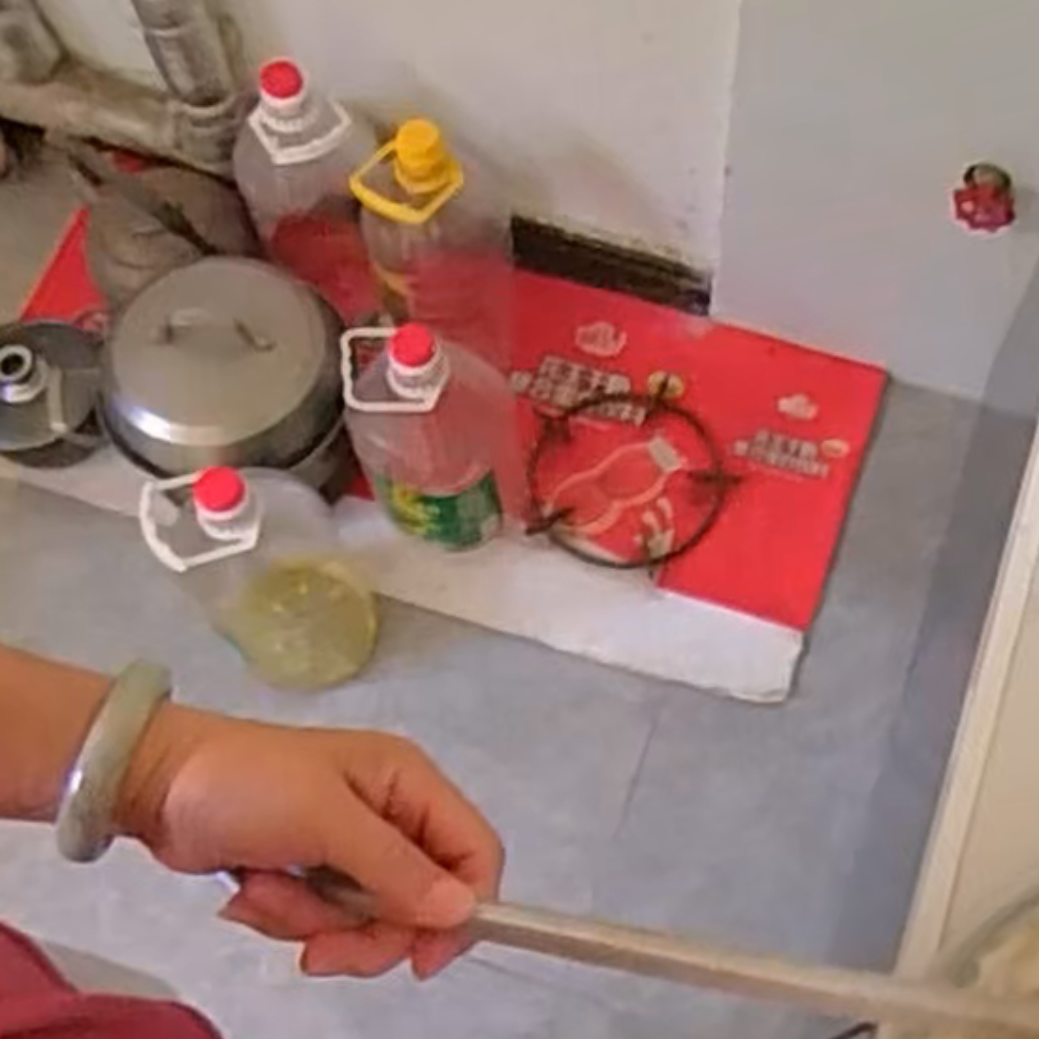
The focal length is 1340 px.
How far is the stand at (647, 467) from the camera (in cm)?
146.1
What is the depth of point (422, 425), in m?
1.240
